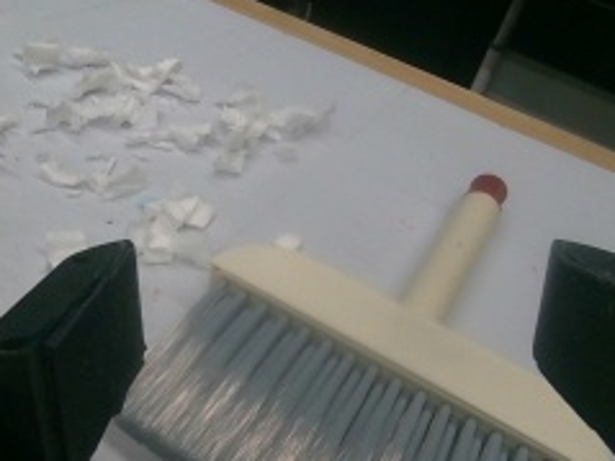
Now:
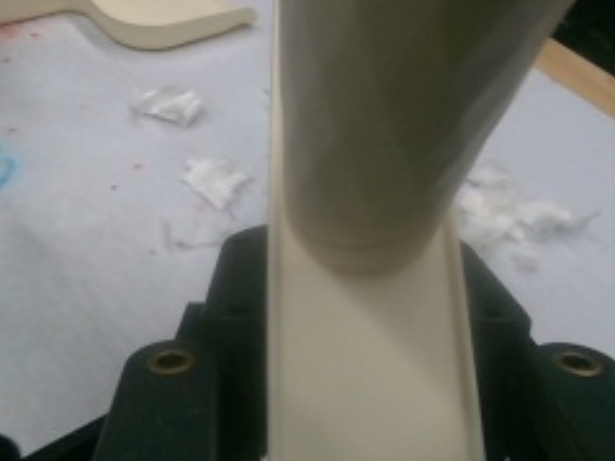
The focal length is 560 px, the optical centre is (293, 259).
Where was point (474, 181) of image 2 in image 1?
[230, 103]
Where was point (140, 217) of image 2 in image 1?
out of view
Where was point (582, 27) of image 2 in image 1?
hidden
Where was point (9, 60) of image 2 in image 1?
out of view
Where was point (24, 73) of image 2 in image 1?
out of view
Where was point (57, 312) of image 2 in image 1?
out of view
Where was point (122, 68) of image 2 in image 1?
out of view
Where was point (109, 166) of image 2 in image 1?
out of view
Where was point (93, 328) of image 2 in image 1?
out of view
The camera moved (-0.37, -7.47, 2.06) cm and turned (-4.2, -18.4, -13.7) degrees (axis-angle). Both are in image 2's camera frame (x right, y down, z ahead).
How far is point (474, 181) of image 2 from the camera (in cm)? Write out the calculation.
Match in image 1: (230, 103)
Lens distortion: small
Without the rotation = (230, 103) rotated by (4.2, 18.4, 13.7) degrees = (457, 64)
Parallax in y = 64 - 181 = -117 px
Pixels from centre = 64 - 259 = -195 px
Depth = (focal length * move down - pixels from centre * move ahead) / parallax = (560 * (-7.47) - (-195) * 2.06) / (-117) = (-4183.2 - (-401.7)) / (-117) = -3781.5 / (-117) = 32.3 cm
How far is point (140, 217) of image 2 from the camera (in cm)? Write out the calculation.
Match in image 1: out of view, so can't triangulate
Depth ~ 27.3 cm
